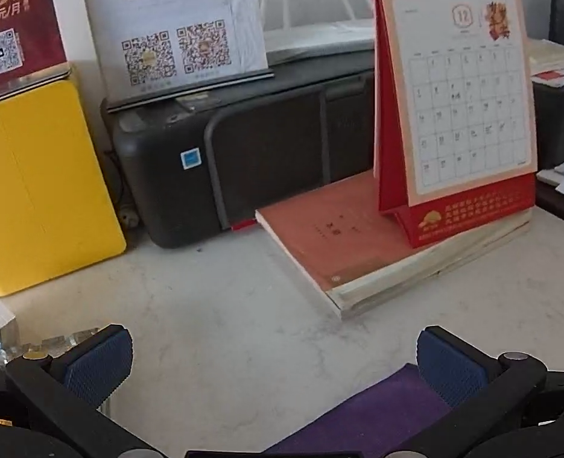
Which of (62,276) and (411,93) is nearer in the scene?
(411,93)

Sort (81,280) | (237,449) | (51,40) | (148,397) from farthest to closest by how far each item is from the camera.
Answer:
(81,280) → (51,40) → (148,397) → (237,449)

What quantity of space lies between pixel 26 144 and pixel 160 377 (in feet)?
0.935

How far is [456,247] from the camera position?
0.417 m

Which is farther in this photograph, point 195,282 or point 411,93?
point 195,282

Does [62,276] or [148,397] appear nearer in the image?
[148,397]

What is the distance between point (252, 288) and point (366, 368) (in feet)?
0.501

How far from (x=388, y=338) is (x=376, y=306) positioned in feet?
0.136

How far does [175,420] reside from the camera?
32.2 centimetres

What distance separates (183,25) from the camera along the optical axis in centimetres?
49.6

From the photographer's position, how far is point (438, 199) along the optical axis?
1.325 feet

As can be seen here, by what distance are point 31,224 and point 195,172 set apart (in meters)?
0.205

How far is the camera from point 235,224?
0.523 m

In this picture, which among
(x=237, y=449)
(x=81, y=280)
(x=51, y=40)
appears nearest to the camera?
(x=237, y=449)

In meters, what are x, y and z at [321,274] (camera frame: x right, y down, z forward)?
(0.036, 0.041, 0.402)

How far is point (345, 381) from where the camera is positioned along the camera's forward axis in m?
0.336

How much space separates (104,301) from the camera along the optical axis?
46.1cm

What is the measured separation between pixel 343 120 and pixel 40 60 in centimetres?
35.7

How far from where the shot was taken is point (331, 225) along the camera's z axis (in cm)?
46.9

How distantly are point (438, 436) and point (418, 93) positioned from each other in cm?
35.0

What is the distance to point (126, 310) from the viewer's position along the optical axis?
0.445 m

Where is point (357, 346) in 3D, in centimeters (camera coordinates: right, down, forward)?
(6.3, 9.8, 36.4)

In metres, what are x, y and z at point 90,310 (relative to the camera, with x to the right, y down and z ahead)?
(-0.206, 0.088, 0.451)
